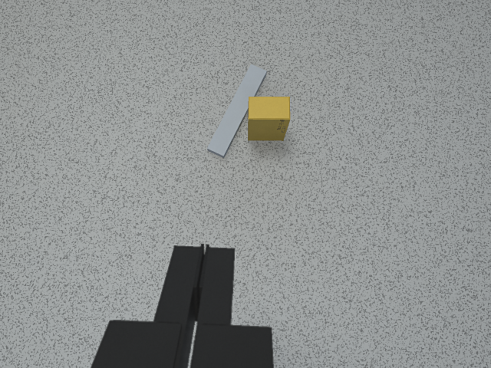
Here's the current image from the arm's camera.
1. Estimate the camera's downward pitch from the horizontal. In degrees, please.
78°
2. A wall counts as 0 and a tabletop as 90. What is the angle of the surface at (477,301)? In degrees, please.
90°
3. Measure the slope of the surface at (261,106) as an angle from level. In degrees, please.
0°
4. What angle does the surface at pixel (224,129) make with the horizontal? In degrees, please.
0°
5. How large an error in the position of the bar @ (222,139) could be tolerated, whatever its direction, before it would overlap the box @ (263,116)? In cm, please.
0.4 centimeters
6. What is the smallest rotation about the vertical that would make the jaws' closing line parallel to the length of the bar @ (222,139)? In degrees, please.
67°
